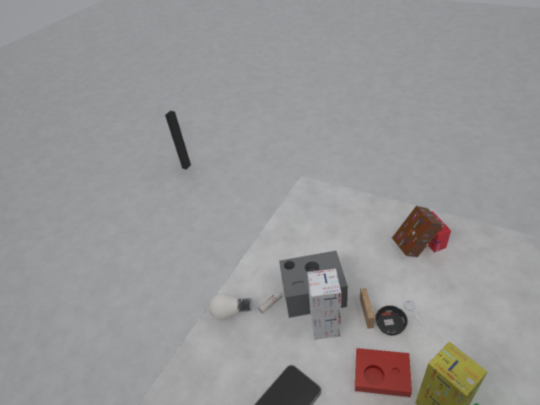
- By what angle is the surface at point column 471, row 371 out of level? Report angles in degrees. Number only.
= 0
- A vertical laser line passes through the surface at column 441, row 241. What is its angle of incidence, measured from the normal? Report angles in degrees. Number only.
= 90
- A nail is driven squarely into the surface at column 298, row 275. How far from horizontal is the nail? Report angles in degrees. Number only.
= 90
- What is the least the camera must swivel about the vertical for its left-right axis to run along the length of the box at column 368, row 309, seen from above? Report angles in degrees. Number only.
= 86
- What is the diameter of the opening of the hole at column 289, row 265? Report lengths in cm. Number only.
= 2.1
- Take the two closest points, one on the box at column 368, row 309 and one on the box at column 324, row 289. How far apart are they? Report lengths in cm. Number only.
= 5.0
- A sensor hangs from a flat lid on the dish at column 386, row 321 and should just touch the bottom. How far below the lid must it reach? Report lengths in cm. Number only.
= 1.3
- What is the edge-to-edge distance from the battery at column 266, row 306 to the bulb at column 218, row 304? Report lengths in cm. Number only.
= 1.0
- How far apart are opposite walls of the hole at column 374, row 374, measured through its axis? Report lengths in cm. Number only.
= 3.3
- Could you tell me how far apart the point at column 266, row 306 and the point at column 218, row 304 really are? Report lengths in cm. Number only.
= 8.9
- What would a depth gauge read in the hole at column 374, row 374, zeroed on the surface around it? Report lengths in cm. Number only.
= 1.1
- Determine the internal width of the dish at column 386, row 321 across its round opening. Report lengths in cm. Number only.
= 5.3
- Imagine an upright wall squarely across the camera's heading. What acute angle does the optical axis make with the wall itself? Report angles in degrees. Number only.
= 47
